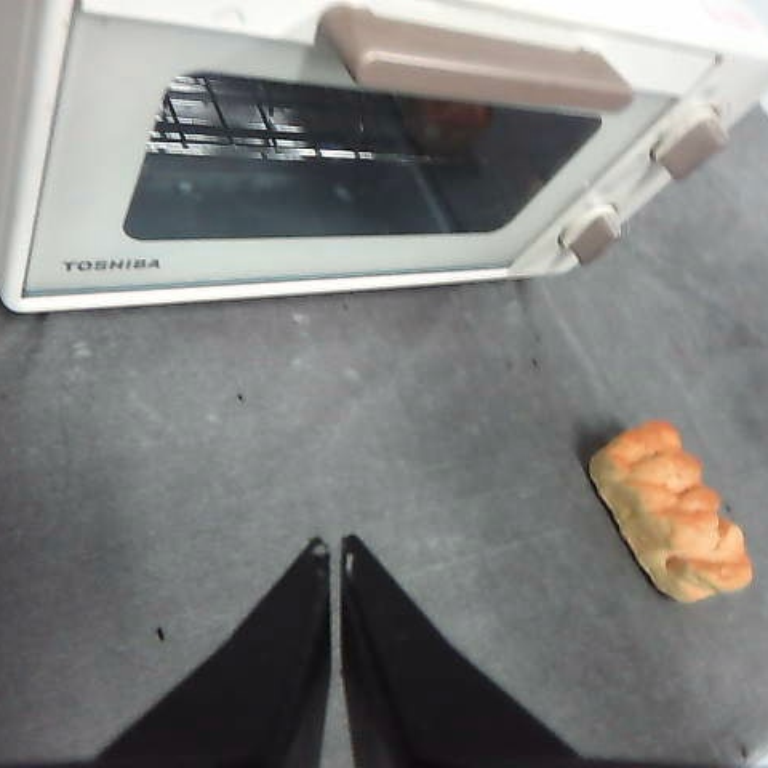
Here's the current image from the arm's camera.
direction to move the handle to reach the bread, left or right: right
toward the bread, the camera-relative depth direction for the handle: farther
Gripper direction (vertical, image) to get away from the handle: down.
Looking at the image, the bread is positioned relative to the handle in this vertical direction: down.
